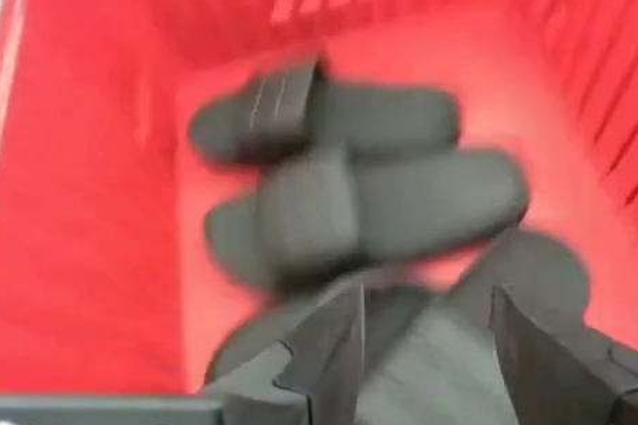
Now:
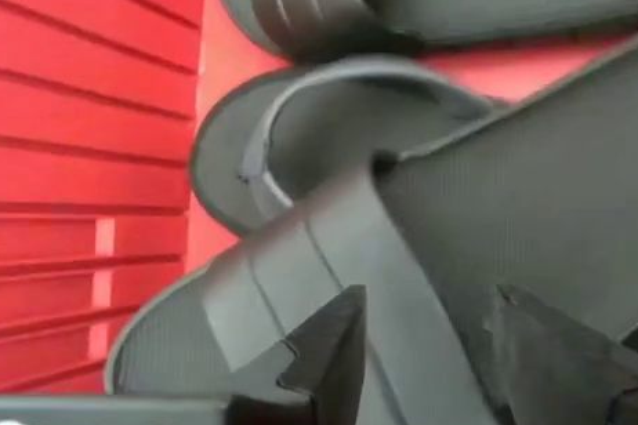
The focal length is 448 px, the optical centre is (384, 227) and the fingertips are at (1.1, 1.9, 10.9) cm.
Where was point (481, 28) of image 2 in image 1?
[409, 246]
